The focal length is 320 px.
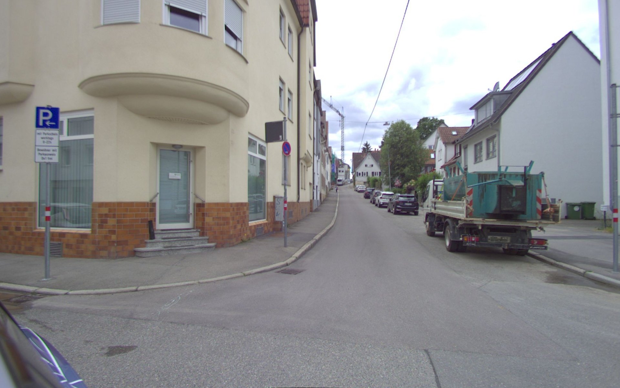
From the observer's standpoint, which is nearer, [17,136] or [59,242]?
[59,242]

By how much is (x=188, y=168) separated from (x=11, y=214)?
15.5ft

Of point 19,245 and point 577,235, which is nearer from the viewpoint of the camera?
point 19,245

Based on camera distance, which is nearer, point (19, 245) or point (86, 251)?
point (86, 251)

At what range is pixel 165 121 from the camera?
26.5 feet

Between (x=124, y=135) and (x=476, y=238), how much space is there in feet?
29.2

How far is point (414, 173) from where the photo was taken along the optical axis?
46279 mm

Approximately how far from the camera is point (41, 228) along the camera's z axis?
8244 mm

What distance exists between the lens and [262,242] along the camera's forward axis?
9.83 m

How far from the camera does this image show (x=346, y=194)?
6637 centimetres

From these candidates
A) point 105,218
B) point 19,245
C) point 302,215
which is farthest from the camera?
point 302,215

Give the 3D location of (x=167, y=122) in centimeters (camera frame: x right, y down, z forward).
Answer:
(-347, -173, 810)

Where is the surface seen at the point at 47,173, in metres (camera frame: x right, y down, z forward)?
(-6.94, -0.51, 8.69)

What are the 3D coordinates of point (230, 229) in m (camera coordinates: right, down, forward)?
(-2.08, 0.98, 9.00)

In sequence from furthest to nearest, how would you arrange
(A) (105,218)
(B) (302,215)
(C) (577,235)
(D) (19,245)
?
(B) (302,215), (C) (577,235), (D) (19,245), (A) (105,218)

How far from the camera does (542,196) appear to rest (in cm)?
785

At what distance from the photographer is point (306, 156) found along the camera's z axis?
752 inches

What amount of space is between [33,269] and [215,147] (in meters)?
4.73

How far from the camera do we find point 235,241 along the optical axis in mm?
9204

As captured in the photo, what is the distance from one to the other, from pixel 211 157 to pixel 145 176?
5.55 feet

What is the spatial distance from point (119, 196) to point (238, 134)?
354 centimetres

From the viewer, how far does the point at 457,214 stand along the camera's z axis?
8.37m

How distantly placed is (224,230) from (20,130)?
19.4 feet
